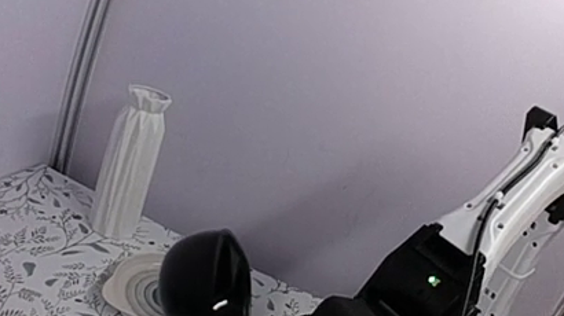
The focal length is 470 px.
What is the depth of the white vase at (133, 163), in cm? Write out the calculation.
True size ≈ 7.7 cm
Endpoints: (105, 155), (153, 169)
Apparent size = √((153 - 105)² + (169 - 155)²) = 50 px
Depth = focal length × true size / apparent size = 470 × 7.7 / 50 = 72.4 cm
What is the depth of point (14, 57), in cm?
64.1
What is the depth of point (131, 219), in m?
0.71
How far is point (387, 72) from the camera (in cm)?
73.4
